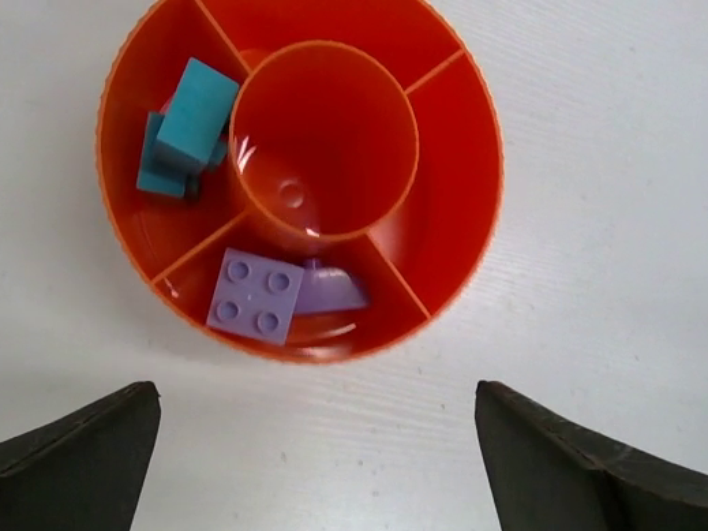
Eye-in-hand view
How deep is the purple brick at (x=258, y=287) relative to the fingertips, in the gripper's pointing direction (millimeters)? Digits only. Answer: 66
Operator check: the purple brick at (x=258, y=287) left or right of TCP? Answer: left
